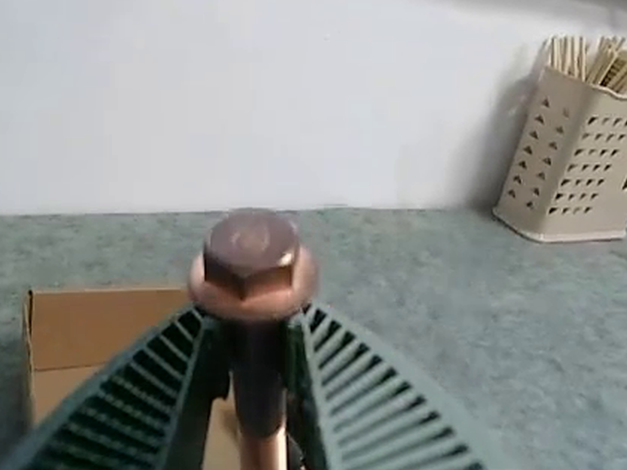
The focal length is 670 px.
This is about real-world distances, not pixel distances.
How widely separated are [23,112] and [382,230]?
1.051ft

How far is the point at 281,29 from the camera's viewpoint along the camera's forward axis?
510 millimetres

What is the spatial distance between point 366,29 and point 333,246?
181mm

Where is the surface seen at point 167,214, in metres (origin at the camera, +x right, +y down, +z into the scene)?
(-0.119, -0.017, 0.544)

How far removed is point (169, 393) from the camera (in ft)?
0.337

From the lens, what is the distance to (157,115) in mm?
499

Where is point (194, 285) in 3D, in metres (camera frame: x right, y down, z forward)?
(-0.021, 0.009, 0.118)

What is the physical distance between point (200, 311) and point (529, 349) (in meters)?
0.427

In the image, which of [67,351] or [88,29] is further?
[88,29]

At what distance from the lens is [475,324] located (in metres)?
0.514

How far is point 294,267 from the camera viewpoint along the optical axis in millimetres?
117

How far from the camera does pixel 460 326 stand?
0.506 meters

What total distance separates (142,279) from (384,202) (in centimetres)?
27.9

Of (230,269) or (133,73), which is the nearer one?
(230,269)

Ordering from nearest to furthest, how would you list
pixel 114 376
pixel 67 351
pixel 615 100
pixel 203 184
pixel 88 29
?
pixel 114 376, pixel 67 351, pixel 88 29, pixel 203 184, pixel 615 100

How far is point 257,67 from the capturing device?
0.518 m

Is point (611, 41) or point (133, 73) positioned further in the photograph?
point (611, 41)

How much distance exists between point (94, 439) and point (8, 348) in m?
0.311

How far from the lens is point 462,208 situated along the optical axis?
70.9 centimetres

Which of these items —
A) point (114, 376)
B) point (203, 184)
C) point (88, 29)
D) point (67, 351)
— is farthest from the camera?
point (203, 184)

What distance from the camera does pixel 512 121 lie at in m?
0.677

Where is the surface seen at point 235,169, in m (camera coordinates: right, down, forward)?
(-0.065, -0.055, 0.556)

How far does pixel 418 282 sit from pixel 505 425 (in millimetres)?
154
